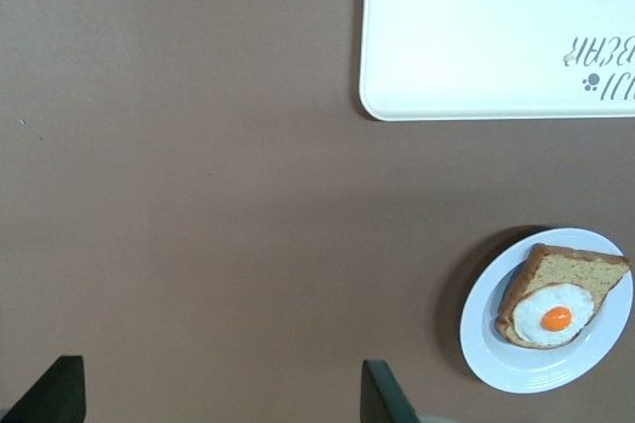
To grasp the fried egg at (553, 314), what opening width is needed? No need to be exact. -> ~94 mm
